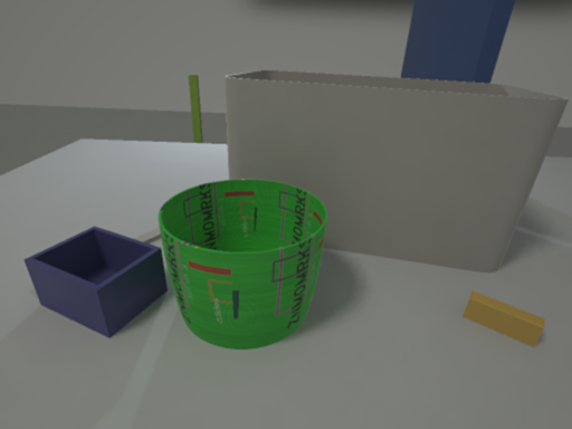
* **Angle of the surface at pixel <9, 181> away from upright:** 90 deg
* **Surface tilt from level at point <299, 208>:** 89 deg
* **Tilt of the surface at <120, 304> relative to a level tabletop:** 90 deg
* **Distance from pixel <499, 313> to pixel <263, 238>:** 8 in
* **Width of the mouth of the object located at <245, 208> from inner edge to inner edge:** 5 in
